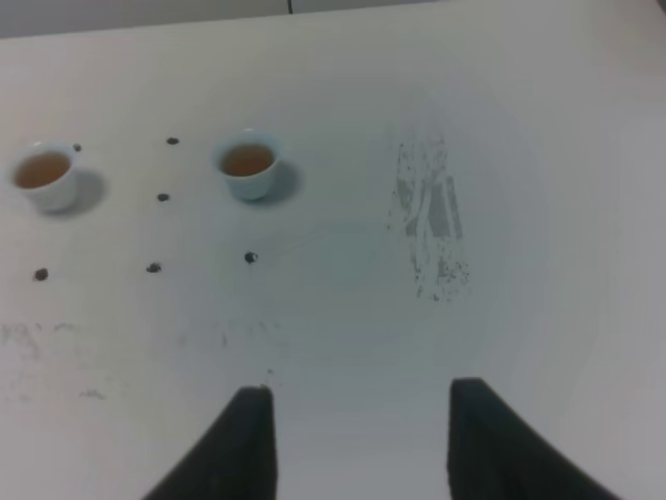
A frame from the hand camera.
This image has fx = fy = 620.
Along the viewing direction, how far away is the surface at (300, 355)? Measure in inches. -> 16.1 inches
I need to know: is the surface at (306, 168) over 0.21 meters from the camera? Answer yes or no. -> yes
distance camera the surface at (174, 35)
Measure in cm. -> 69.0 centimeters
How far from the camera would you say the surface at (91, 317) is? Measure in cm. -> 44.5 centimeters
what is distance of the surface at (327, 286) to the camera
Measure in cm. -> 44.5 centimeters
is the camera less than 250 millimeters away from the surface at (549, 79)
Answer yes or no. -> no
